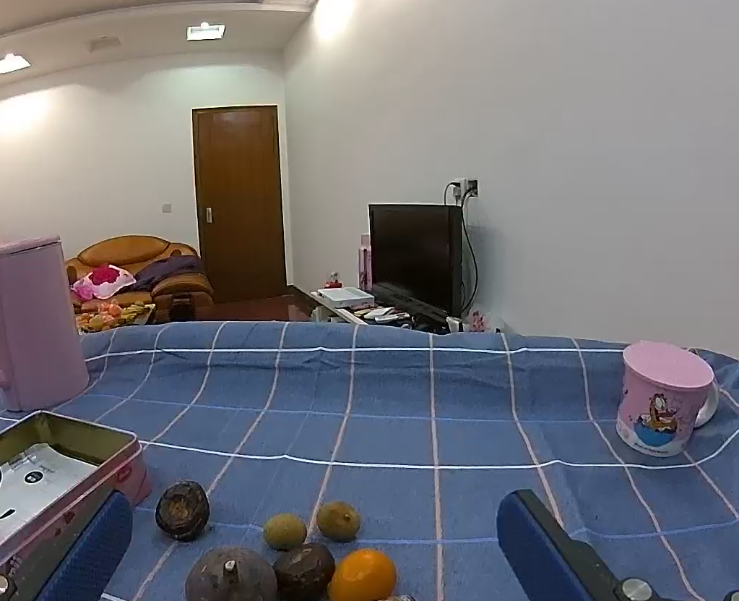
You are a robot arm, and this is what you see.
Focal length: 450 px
The 3D distance between the lone dark wrinkled fruit at x=182, y=510 and the tall lilac plastic kettle at x=22, y=322 comes to 36.3 cm.
Straight-line distance, pixel x=467, y=270 to the blue checked tablecloth at x=453, y=416: 145.5 cm.
Of the two, the stem nub at x=228, y=565 and the dark brown wrinkled fruit at x=305, y=573, the one nearest the camera is the stem nub.
The distance of the dark brown wrinkled fruit at x=305, y=573 from pixel x=417, y=410 is about 26.2 cm.
